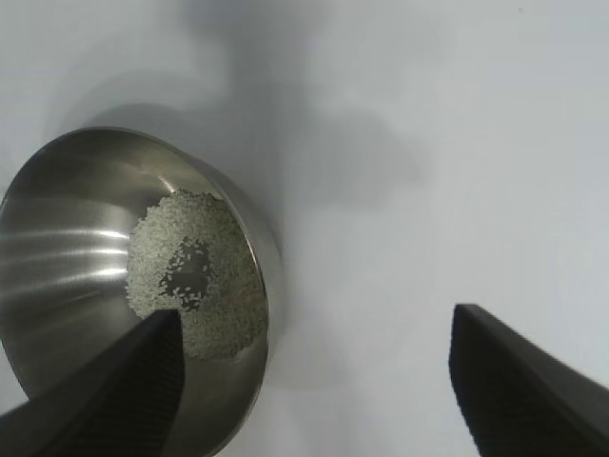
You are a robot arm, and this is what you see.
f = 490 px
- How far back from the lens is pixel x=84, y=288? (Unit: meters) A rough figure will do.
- The depth is 0.37 meters.
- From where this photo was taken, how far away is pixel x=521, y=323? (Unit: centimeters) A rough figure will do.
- Looks like 30 centimeters.
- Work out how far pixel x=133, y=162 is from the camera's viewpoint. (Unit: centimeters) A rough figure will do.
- I'd say 34 centimeters.
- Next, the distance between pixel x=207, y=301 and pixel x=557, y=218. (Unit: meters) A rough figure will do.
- ~0.24 meters
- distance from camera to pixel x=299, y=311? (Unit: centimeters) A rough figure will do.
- Estimated at 35 centimeters.
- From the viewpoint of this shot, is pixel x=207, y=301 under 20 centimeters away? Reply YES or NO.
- NO.
